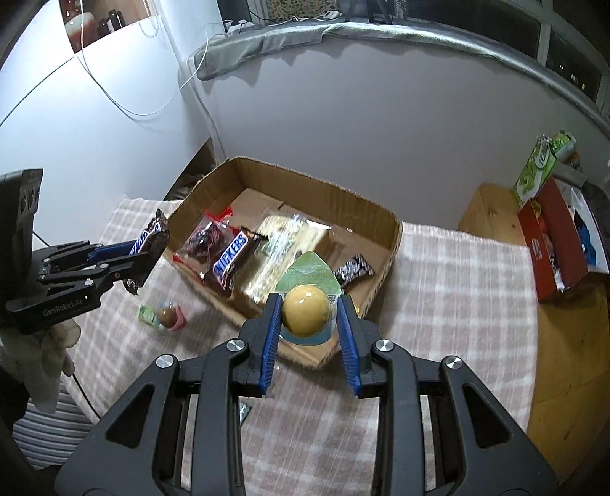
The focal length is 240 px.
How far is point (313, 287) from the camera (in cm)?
12.3
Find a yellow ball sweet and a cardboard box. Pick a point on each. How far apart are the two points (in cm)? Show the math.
Yellow ball sweet: at (305, 307), depth ≈ 11.1 cm
Cardboard box: at (252, 186), depth ≈ 35.1 cm
Offset across the image ≈ 14.2 cm
Depth offset = 35.1 - 11.1 = 24.0 cm
Straight-line distance = sqrt(offset across the image^2 + depth offset^2) = sqrt(14.2^2 + 24.0^2) = 27.9 cm
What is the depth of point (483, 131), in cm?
47.1
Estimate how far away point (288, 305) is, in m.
0.113
